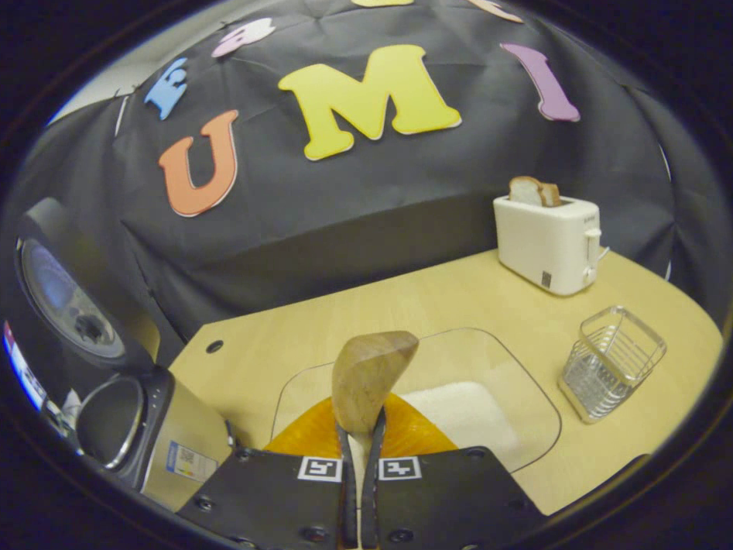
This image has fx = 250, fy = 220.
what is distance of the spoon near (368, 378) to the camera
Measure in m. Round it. 0.09
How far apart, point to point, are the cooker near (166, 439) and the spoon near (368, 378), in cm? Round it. 19
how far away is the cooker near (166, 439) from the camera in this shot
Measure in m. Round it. 0.11
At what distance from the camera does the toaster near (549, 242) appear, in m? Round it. 0.34
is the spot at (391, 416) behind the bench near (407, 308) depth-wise Nope.
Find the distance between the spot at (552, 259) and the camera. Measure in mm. 344
